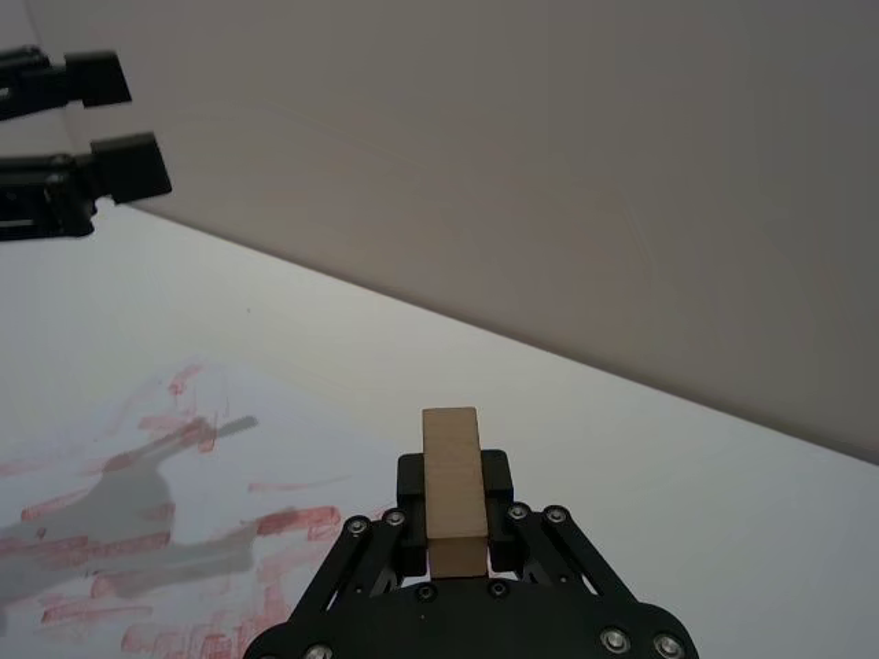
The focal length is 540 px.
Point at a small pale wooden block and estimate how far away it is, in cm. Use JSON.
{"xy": [453, 459], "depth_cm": 15.6}
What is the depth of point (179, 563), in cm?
25.3
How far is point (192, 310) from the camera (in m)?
0.44
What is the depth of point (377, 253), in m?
0.48
